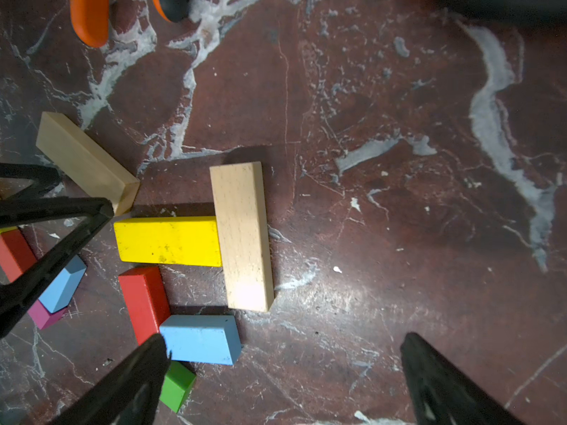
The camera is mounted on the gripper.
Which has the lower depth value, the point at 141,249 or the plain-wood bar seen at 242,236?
the plain-wood bar seen at 242,236
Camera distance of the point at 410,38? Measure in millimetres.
115mm
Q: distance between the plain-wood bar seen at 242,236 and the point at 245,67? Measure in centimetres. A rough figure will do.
10cm
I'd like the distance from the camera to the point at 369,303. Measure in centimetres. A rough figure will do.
15cm
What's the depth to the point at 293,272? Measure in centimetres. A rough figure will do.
16cm
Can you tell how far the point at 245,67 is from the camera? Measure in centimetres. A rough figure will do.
14cm
